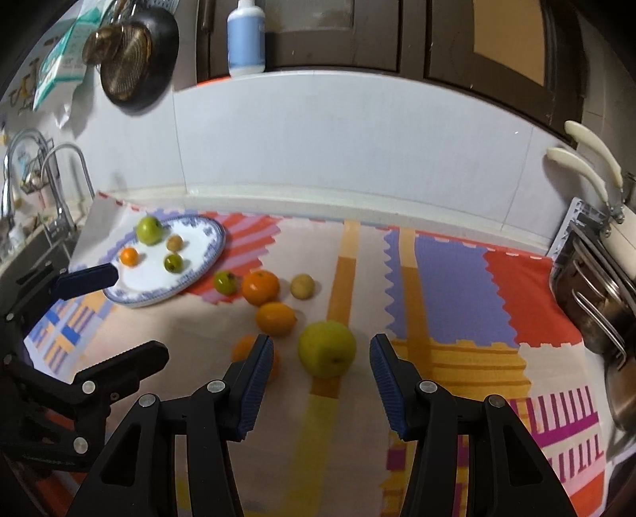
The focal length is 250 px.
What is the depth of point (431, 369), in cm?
20.7
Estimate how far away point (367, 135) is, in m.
0.299
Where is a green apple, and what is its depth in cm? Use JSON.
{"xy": [149, 230], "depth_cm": 32.3}
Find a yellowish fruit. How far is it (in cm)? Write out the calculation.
Location: (274, 318)
Edges: (258, 309), (292, 328)
Apparent span = sqrt((292 - 258)^2 + (328 - 309)^2) = 39 px
Physical span ≈ 3.7 cm
Depth = focal length * physical span / apparent span = 250 * 3.7 / 39 = 23.7 cm
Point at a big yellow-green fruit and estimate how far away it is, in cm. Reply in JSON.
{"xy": [325, 343], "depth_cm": 18.0}
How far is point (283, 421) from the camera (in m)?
0.170
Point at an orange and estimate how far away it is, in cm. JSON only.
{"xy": [261, 286], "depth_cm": 24.7}
